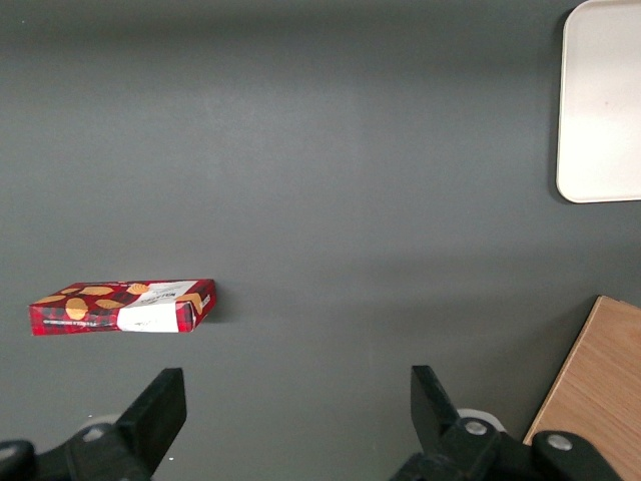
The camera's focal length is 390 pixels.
the spot at pixel <505, 268> observed depth:
566 millimeters
the red-and-white carton depth value:
475 millimeters
the spot at pixel <530, 272> z-depth:
565 millimeters
